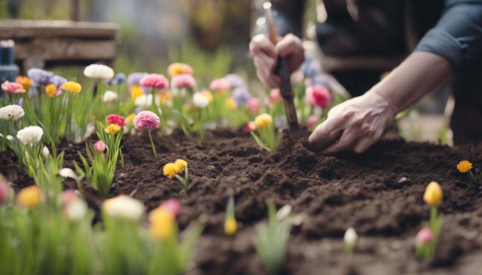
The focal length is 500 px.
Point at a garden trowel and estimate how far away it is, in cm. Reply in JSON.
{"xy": [284, 78], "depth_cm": 97.3}
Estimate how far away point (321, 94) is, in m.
1.193
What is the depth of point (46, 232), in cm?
62.4
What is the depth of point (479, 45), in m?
1.009
